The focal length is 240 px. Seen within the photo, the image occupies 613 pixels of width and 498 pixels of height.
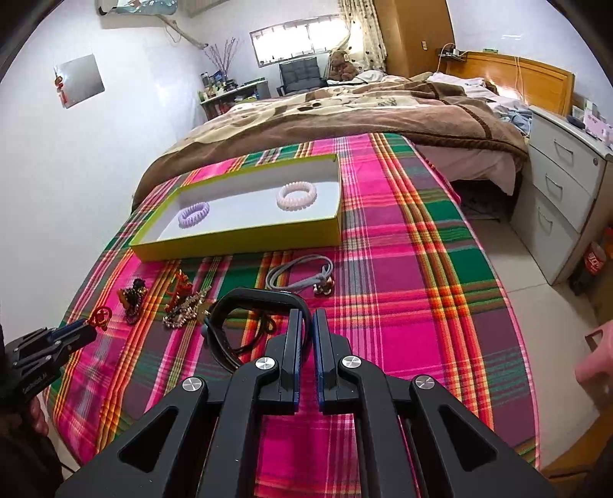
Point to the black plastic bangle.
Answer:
(245, 303)

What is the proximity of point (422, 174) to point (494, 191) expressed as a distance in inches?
44.15

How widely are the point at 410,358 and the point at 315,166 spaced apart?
26.8 cm

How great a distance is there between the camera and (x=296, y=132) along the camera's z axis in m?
0.739

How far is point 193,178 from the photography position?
472mm

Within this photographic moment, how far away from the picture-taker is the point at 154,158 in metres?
1.572

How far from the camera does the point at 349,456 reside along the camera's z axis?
96 mm

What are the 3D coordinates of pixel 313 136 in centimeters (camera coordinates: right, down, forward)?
(2.8, -40.2, 71.3)

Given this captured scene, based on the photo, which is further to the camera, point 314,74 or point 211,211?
point 314,74

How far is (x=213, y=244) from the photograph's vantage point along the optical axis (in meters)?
0.233

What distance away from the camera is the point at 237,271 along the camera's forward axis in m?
0.225

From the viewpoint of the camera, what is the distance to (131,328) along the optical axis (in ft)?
0.654

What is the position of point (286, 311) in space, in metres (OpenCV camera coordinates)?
(-0.010, 0.031, 0.131)

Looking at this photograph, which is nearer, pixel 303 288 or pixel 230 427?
pixel 230 427

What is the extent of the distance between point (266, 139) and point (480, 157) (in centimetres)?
77.0

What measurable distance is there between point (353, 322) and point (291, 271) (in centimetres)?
7.5

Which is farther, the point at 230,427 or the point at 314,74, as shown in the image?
the point at 314,74

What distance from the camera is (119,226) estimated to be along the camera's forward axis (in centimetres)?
126.0
